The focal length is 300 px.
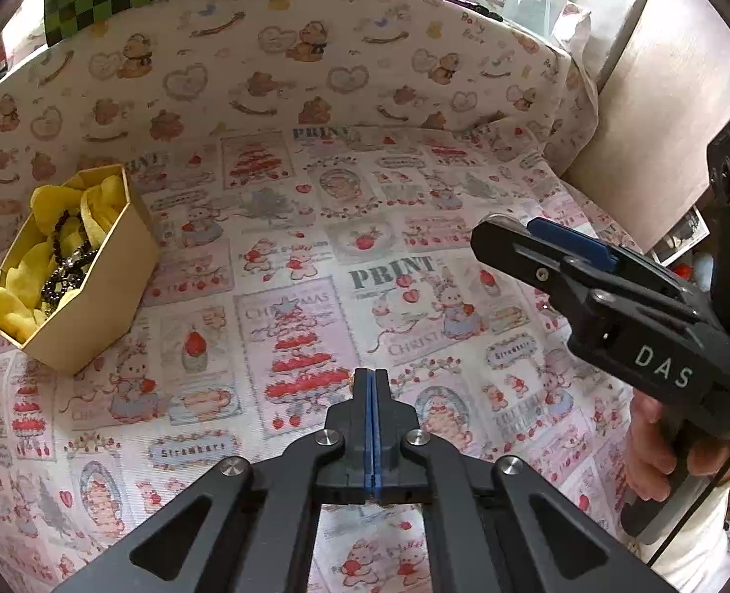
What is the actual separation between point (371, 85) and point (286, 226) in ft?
0.53

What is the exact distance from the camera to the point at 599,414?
0.15 metres

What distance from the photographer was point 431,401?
140mm

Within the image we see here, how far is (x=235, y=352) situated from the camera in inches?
5.24

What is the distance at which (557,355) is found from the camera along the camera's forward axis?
0.17 meters

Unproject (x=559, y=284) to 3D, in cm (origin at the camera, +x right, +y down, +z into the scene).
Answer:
(6.6, -0.4, 8.7)

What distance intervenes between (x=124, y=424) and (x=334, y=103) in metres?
0.28

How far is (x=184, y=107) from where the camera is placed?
0.566 feet

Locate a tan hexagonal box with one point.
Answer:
[97,285]

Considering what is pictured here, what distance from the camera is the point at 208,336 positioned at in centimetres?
13.4

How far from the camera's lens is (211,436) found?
0.11 metres

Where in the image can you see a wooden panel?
[662, 94]

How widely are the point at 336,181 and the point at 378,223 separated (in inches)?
1.89

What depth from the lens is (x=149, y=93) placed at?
14.5 centimetres

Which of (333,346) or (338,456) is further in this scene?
(333,346)

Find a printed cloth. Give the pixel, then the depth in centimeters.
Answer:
[318,276], 16.4 centimeters

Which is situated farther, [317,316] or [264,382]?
[317,316]

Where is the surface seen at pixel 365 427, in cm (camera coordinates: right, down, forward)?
(0.0, 4.0, 8.6)

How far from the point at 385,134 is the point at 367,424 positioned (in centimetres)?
25.9

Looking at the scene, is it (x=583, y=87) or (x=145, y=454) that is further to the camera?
(x=583, y=87)
